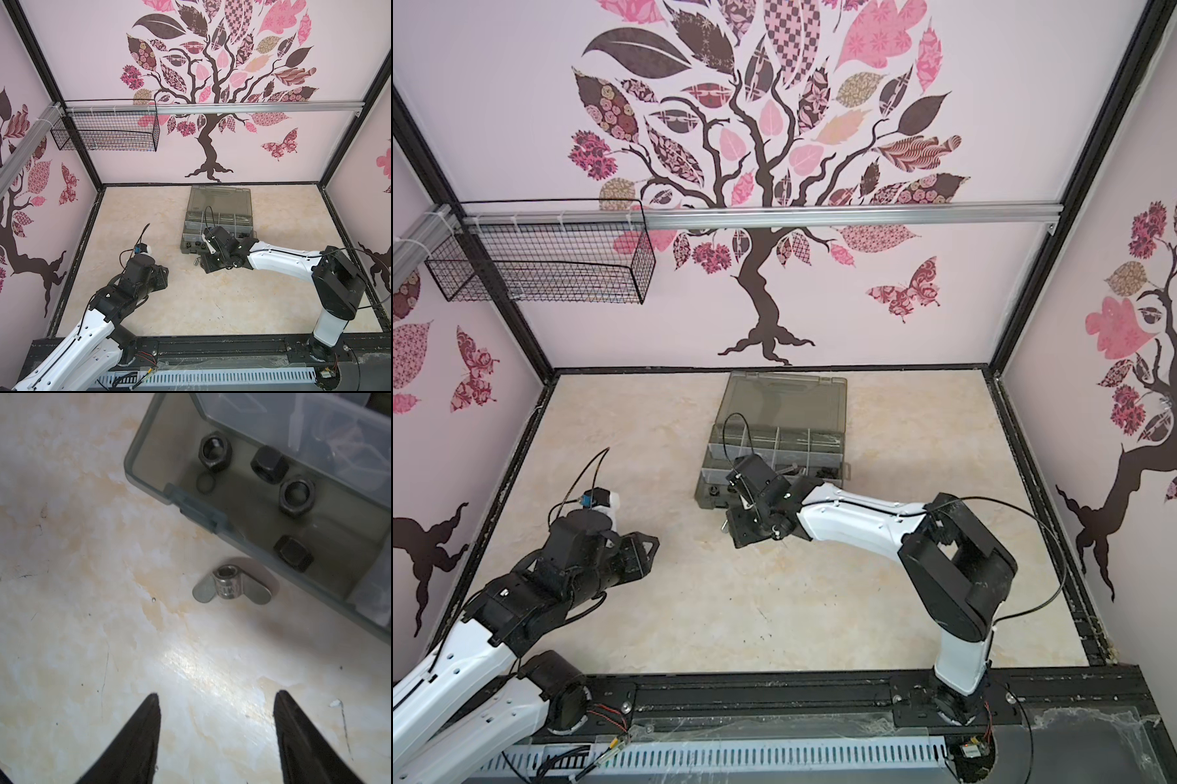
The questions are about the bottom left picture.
### The silver wing nut located at 225,587: still ahead of the fingertips after they advance 0.089 m in the direction they face? (Y/N)
N

### teleop check: sideways distance from claw to the silver wing nut located at 225,587?
0.003 m to the right

